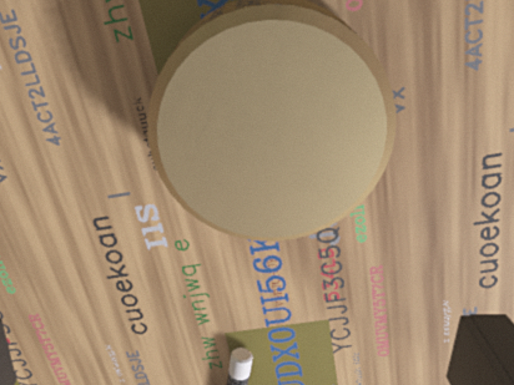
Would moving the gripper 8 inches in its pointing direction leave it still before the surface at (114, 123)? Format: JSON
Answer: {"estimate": false}
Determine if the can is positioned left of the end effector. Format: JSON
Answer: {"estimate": false}
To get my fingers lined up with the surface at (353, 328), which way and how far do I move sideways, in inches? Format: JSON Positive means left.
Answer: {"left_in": -2.4}
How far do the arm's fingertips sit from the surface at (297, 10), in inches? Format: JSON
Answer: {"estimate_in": 4.3}
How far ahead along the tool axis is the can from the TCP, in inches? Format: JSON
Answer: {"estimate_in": 3.7}
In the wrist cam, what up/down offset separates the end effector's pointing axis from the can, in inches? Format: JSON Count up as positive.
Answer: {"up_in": 0.6}
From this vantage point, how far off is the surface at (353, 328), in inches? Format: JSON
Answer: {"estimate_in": 10.2}
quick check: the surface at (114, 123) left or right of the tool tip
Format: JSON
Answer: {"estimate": "left"}
